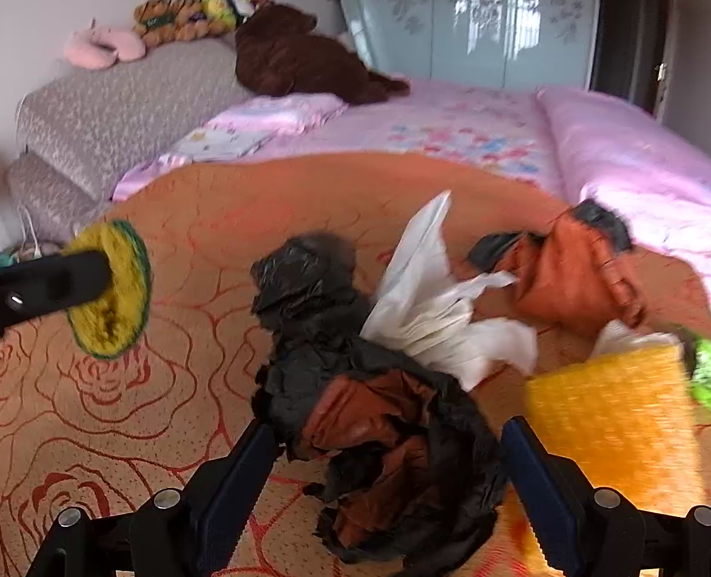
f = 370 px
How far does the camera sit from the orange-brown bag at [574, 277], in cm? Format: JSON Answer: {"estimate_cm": 17.9}
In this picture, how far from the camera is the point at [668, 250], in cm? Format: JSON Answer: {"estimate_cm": 46.8}
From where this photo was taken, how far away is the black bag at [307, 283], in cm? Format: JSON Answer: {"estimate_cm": 14.8}
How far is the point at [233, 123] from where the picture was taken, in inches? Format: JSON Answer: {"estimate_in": 42.1}
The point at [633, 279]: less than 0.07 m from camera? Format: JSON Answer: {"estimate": false}
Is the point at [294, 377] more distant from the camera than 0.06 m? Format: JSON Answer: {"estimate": true}
